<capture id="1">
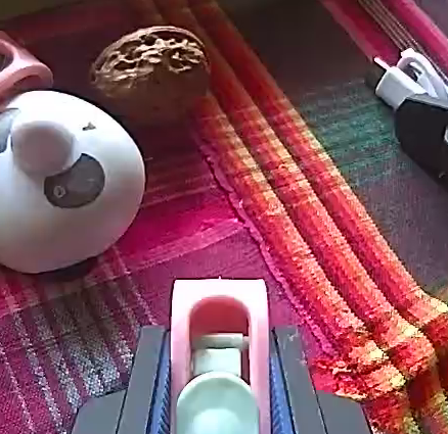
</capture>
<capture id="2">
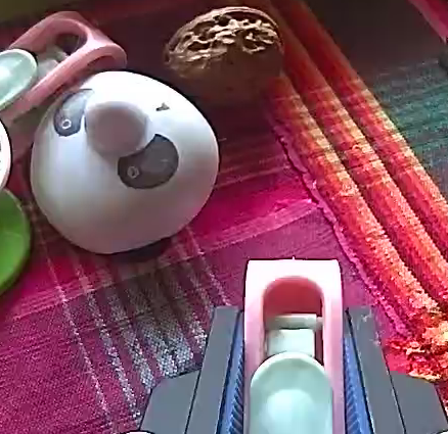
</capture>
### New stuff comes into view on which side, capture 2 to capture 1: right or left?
right

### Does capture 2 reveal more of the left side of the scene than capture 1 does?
yes

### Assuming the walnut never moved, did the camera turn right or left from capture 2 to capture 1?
right

